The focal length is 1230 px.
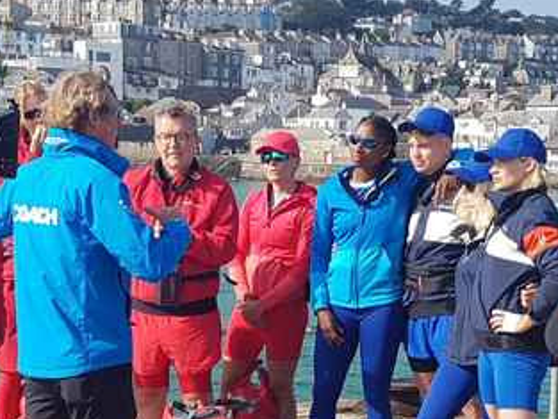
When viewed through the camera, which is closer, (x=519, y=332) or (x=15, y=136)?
(x=15, y=136)

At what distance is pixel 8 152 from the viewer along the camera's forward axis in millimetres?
3539

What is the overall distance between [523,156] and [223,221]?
1529 mm

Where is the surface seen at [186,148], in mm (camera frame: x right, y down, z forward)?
(-411, -268, 5471)

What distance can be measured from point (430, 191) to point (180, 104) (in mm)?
1246

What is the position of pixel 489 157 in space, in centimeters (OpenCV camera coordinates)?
(87, -21, 505)

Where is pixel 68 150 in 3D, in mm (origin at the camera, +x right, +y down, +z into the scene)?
(-698, -195, 4101)

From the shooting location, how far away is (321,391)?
5.84 meters

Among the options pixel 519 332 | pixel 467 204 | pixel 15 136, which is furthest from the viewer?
pixel 467 204

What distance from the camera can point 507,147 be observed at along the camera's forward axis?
4739mm

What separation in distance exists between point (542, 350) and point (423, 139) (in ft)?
5.16

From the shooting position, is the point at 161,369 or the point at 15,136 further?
the point at 161,369

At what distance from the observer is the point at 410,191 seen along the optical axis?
19.2 feet

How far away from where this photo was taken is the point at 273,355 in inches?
241

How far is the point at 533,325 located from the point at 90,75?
71.4 inches

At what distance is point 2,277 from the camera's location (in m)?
5.79

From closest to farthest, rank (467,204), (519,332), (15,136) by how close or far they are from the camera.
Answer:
1. (15,136)
2. (519,332)
3. (467,204)

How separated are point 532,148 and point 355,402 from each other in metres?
3.65

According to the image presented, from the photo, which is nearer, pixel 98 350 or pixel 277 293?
pixel 98 350

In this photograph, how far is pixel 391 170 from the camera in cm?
585

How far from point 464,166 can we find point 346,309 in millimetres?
929

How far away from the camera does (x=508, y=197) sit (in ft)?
15.5

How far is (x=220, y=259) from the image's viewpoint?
18.4 ft
